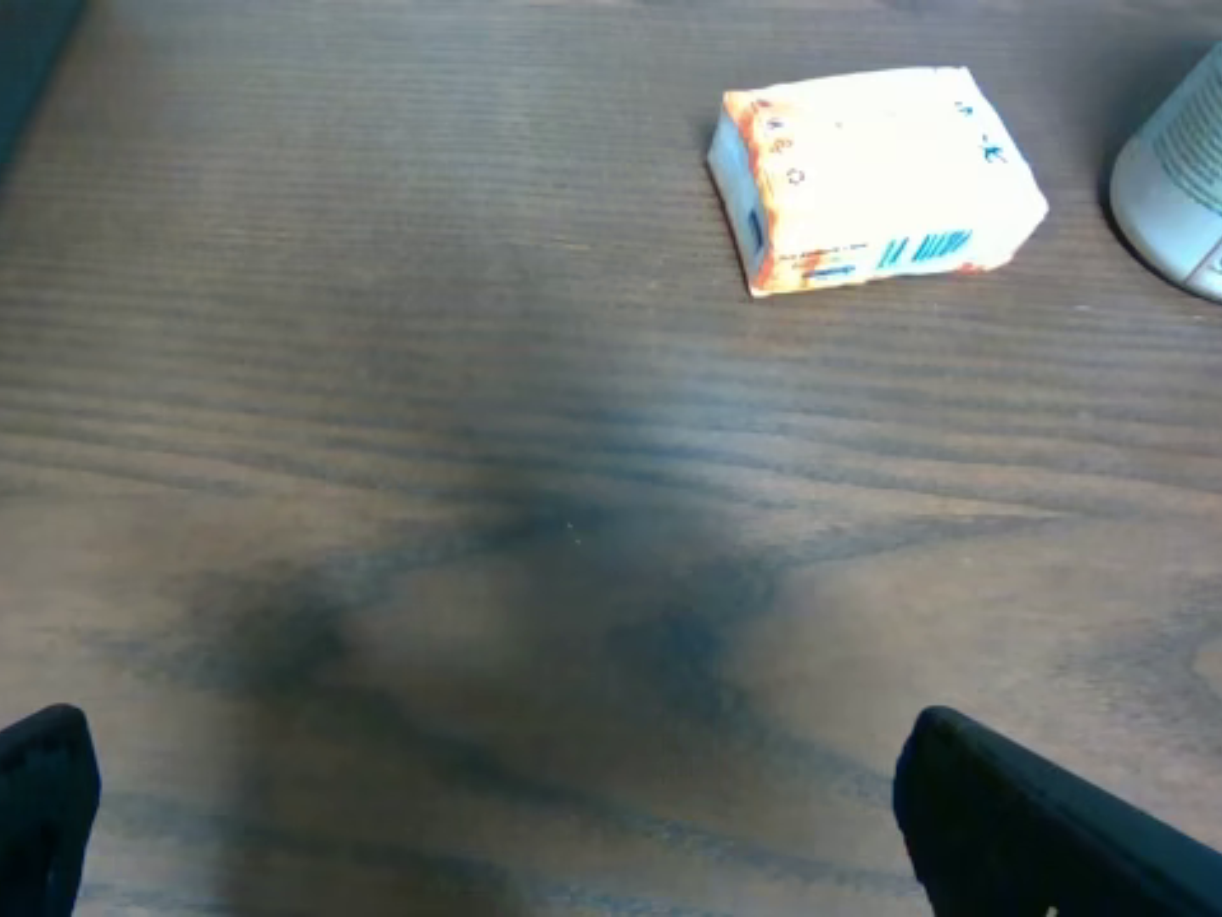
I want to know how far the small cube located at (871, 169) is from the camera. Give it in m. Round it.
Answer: Estimated at 0.21 metres.
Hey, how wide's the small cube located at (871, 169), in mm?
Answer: Somewhere near 76 millimetres.
